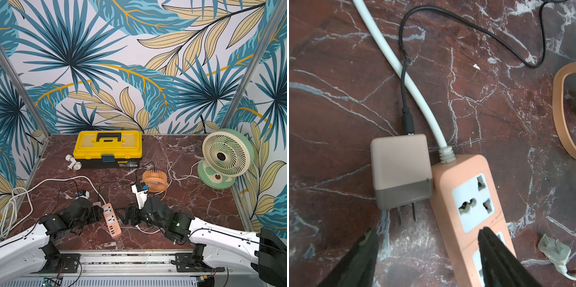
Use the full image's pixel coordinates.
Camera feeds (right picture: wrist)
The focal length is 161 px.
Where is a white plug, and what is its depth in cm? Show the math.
Location: (554, 250)
Edges: (550, 262), (563, 243)
Size in the image = √((563 − 550)² + (262 − 243)²) = 23 px
Actual size ≈ 2.6 cm
Distance from the camera = focal length × actual size / size in the image = 161 × 2.6 / 23 = 18.2 cm
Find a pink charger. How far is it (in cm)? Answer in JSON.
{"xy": [401, 171], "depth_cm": 11.2}
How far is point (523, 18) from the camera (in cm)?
21.8
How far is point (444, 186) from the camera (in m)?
0.119
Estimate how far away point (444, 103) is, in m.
0.158
